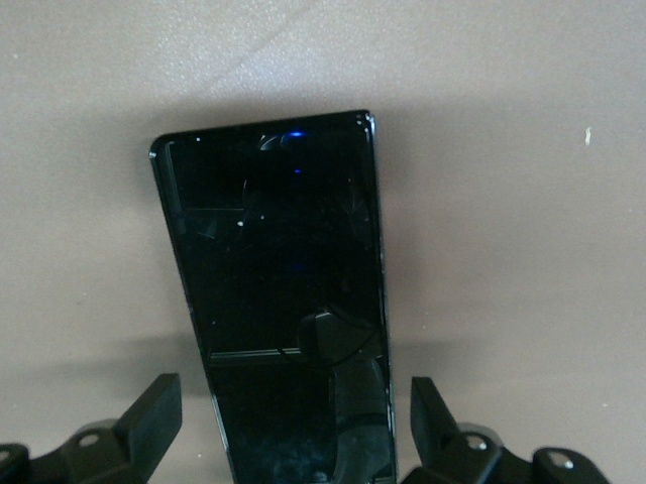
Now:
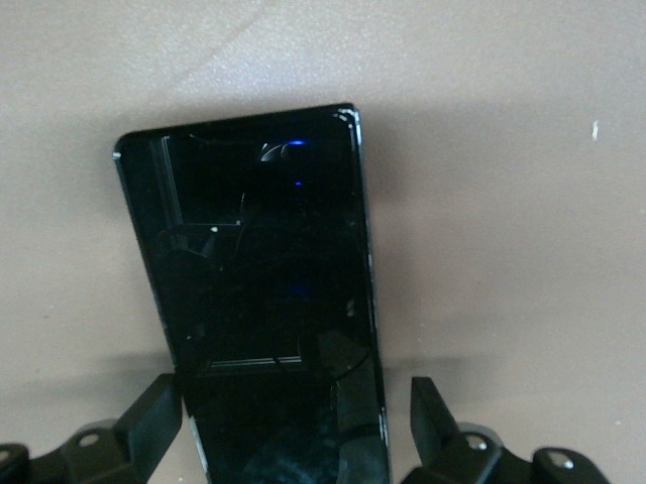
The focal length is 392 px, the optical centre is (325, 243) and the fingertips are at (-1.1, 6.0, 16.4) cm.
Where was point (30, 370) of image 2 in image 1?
[63, 353]
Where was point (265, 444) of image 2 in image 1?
[281, 422]
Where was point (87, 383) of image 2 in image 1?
[114, 366]
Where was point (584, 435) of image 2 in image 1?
[573, 416]
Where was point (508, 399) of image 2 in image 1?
[502, 382]
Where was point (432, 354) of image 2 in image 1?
[433, 339]
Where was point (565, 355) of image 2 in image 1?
[557, 342]
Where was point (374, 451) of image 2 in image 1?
[378, 440]
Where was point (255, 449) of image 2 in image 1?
[271, 427]
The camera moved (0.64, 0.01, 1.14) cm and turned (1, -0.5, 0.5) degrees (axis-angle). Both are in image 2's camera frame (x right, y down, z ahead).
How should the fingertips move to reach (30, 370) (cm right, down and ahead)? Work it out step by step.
In image 1: (63, 353)
Lens distortion: small
Without the rotation = (63, 353) rotated by (-1, 0.5, -0.5) degrees = (68, 362)
Disparity in x = 68 − 30 = 38 px
Pixels from centre = 68 − 325 = -257 px
Depth = (focal length × move right − pixels from centre × move ahead) ÷ disparity = (392 × 0.64 − (-257) × 1.14) ÷ 38 = (250.88 − (-292.98)) ÷ 38 = 543.86 ÷ 38 = 14.3 cm
Right of the camera ≈ -10.9 cm
Down from the camera ≈ 4.7 cm
Offset = (right, down, depth) − fingertips = (-10.9, 4.7, 14.3) − (-1.1, 6.0, 16.4) = (-9.8, -1.3, -2.1) cm
Between the fingers? no
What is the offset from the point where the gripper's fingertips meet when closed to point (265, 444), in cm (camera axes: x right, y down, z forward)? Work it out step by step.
In image 1: (281, 422)
Lens distortion: small
Without the rotation = (281, 422) rotated by (-1, 0.5, -0.5) degrees = (286, 431)
Disparity in x = 286 − 265 = 21 px
Pixels from centre = 286 − 325 = -39 px
Depth = (focal length × move right − pixels from centre × move ahead) ÷ disparity = (392 × 0.64 − (-39) × 1.14) ÷ 21 = (250.88 − (-44.46)) ÷ 21 = 295.34 ÷ 21 = 14.1 cm
Right of the camera = (x − centre x) × depth ÷ focal length = (265 − 325) × 14.1 ÷ 392 = -2.2 cm
Down from the camera = (y − centre y) × depth ÷ focal length = (444 − 243) × 14.1 ÷ 392 = 7.2 cm
Offset = (right, down, depth) − fingertips = (-2.2, 7.2, 14.1) − (-1.1, 6.0, 16.4) = (-1.1, 1.2, -2.3) cm
Between the fingers? maybe
